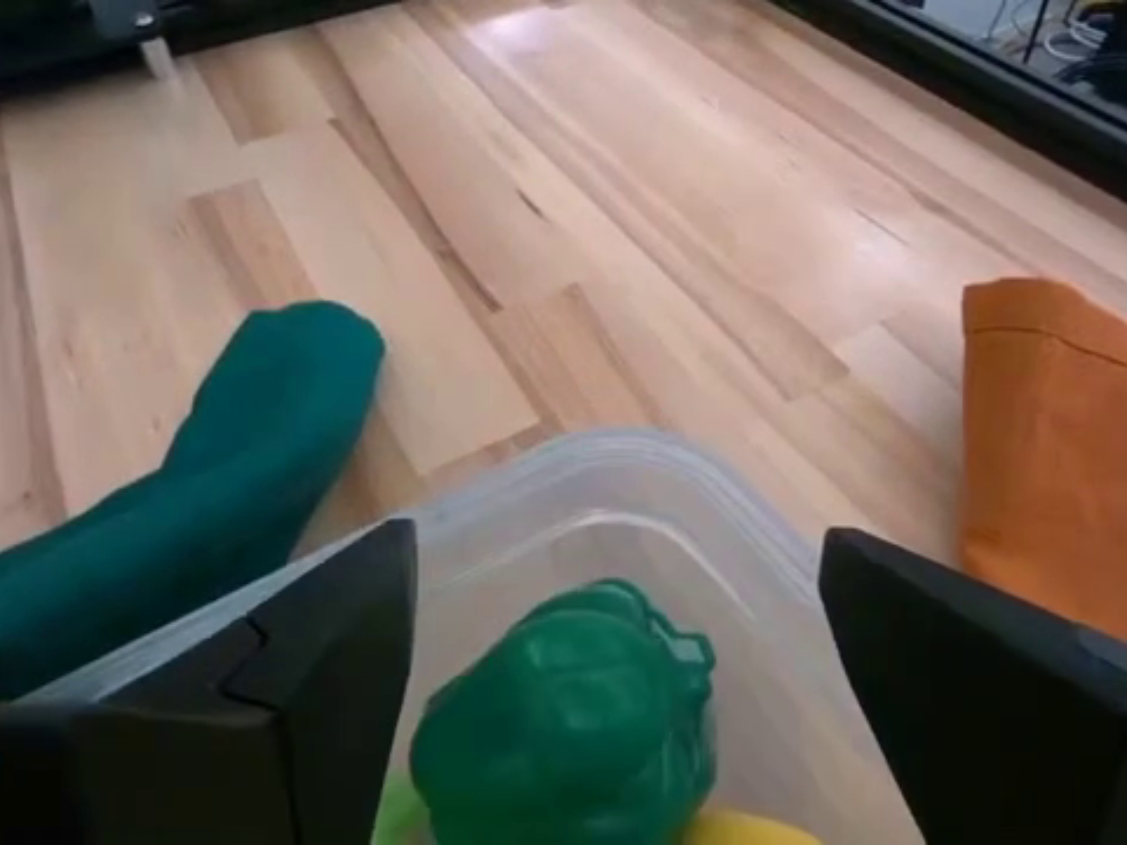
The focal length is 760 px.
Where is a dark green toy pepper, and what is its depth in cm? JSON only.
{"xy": [562, 759], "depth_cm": 12.6}
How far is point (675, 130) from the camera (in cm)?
34.1
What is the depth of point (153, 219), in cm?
31.0
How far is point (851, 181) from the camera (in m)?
0.312
